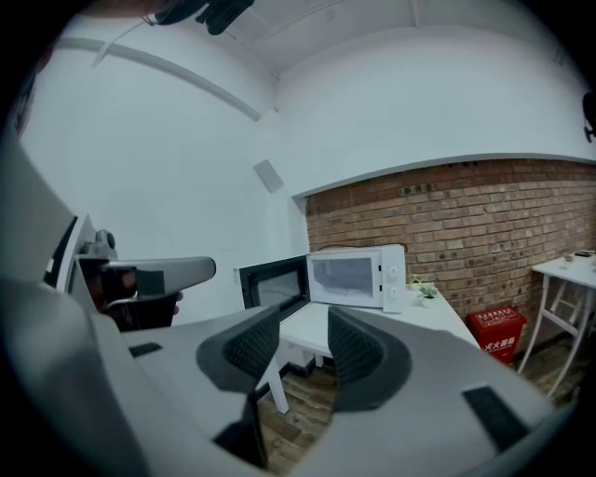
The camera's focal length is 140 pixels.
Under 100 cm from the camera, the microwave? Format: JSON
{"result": true}
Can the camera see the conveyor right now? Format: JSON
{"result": false}
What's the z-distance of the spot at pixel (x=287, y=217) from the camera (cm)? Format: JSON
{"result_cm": 94}
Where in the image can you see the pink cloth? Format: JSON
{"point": null}
